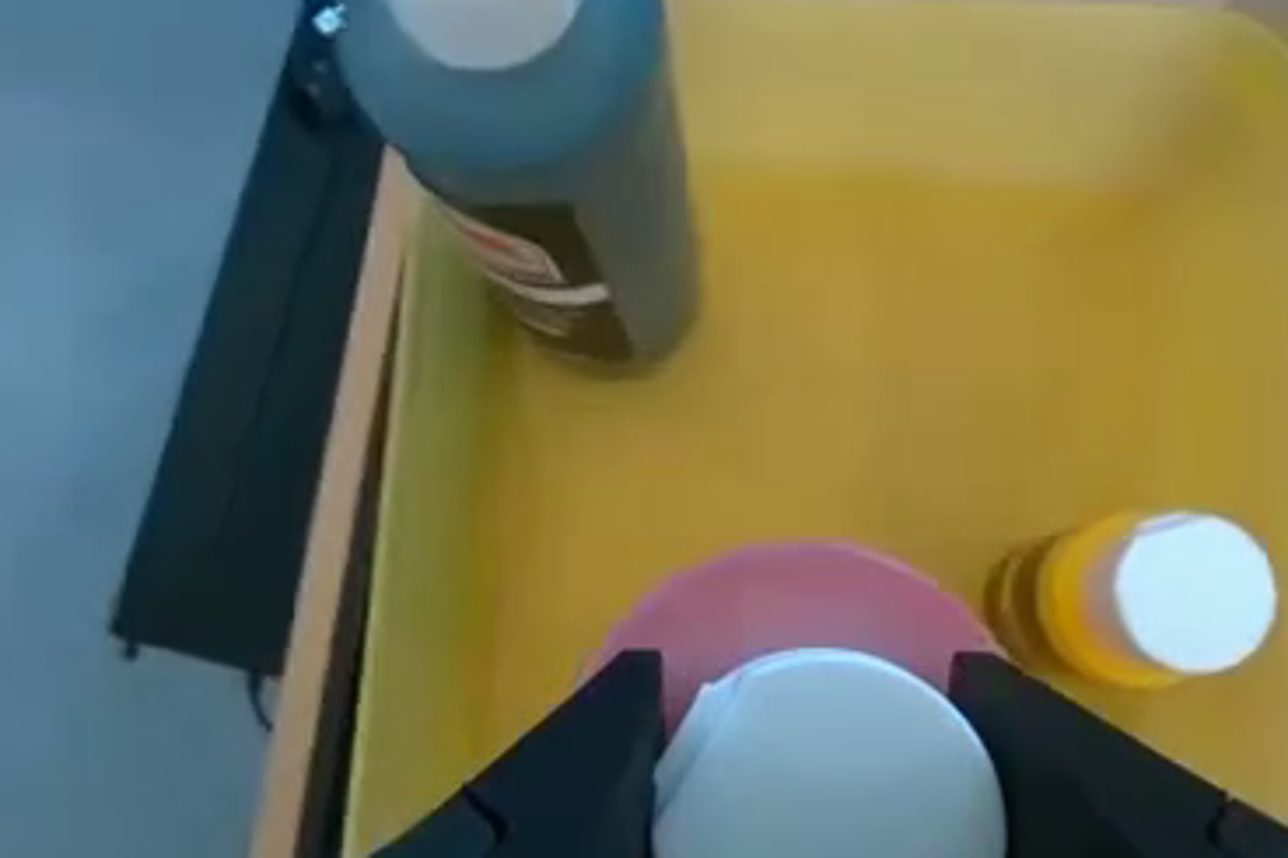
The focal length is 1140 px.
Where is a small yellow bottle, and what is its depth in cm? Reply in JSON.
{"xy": [1146, 604], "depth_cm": 18.7}
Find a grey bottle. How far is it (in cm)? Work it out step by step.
Location: (519, 92)
Opposite edges: (374, 129), (673, 91)
Size in the image = sqrt((673 - 374)^2 + (129 - 91)^2) = 301 px
Actual size ≈ 4.5 cm
Depth = focal length * actual size / size in the image = 1140 * 4.5 / 301 = 17.0 cm
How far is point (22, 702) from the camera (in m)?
1.140
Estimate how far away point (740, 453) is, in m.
0.294
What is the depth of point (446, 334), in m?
0.256
